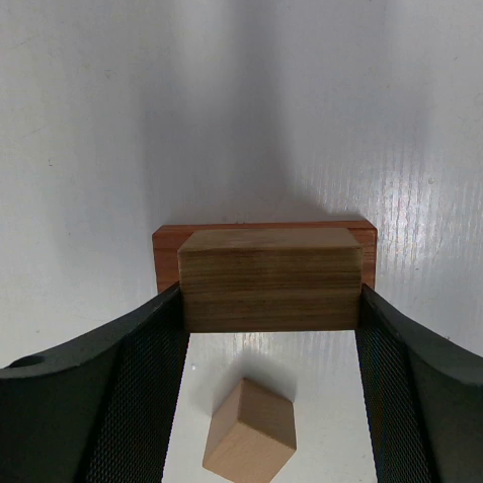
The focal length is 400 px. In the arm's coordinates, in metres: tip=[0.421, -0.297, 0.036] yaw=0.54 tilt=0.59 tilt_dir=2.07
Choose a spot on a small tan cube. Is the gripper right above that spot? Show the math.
Small tan cube: at (251, 437)
Where the gripper would land: (273, 289)
Offset right in the image ≈ -0.010 m
Offset up in the image ≈ -0.067 m
Image right, in the arm's axes = (cos(yaw), sin(yaw)) = (cos(0.54), sin(0.54)) = (0.858, 0.514)
Image up, in the arm's axes = (-sin(yaw), cos(yaw)) = (-0.514, 0.858)
Move = offset right × image right + offset up × image up = -0.010 × (0.858, 0.514) + (-0.067) × (-0.514, 0.858) = (0.026, -0.063) m
New position = tip + move = (0.421, -0.297) + (0.026, -0.063) = (0.447, -0.360) m
Length of the move = √(0.026² + (-0.063)²) = 0.068 m
Lined up (within 0.02 m)? 0.068 ≥ 0.02, so no
